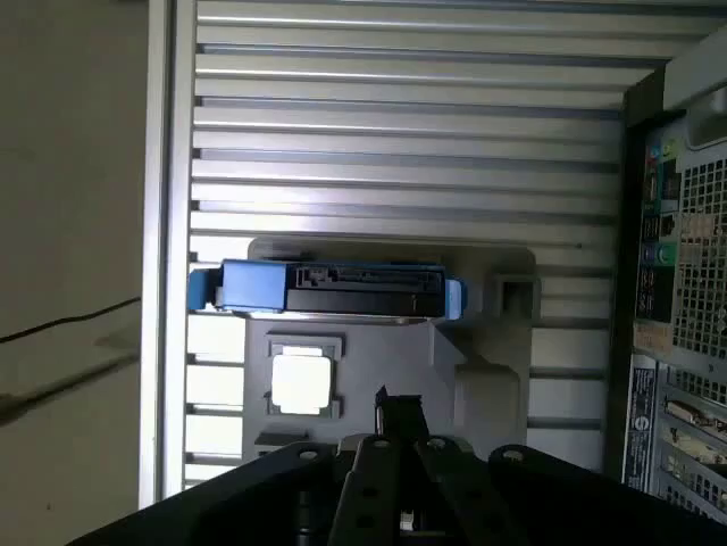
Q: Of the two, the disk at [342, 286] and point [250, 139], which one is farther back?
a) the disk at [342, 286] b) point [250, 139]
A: b
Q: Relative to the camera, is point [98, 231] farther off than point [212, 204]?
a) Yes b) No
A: a
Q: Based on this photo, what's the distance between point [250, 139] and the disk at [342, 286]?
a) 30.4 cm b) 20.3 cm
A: b
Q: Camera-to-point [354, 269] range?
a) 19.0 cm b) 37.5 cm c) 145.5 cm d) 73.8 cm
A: a
